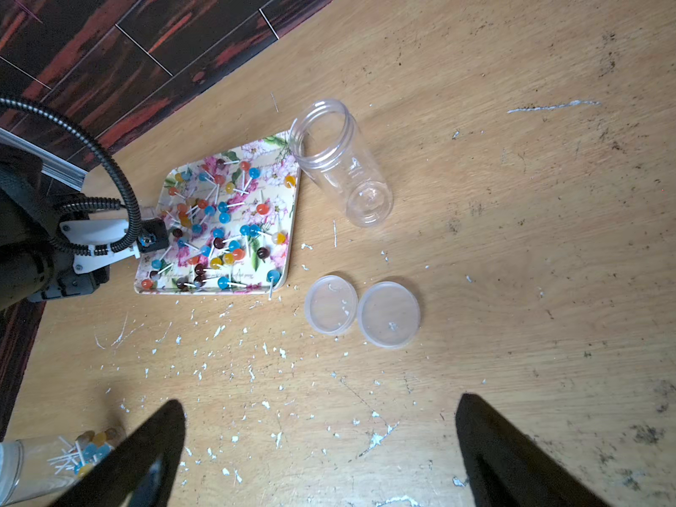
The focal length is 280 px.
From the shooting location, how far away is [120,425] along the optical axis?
36.7 cm

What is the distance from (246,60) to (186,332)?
49.2 cm

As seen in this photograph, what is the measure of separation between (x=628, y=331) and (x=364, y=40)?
40.9 centimetres

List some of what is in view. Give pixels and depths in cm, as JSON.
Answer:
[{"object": "tray", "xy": [287, 245], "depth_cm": 32.1}]

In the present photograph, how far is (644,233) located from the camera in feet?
0.697

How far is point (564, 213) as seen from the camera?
0.235m

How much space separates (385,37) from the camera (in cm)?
38.1

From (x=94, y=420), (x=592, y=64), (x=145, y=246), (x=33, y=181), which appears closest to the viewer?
(x=33, y=181)

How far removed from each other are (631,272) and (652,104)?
128 mm

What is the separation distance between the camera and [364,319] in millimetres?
273

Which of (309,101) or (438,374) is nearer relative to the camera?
(438,374)

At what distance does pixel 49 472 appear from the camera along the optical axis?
0.288 meters

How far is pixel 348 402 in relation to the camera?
0.256 meters

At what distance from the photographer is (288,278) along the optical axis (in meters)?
0.325

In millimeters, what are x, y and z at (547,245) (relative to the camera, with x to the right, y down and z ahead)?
(161, -6, 233)

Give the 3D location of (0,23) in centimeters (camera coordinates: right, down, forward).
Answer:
(-58.3, -36.9, 44.0)

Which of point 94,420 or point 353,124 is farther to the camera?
point 94,420

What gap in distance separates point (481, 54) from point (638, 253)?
22.7cm
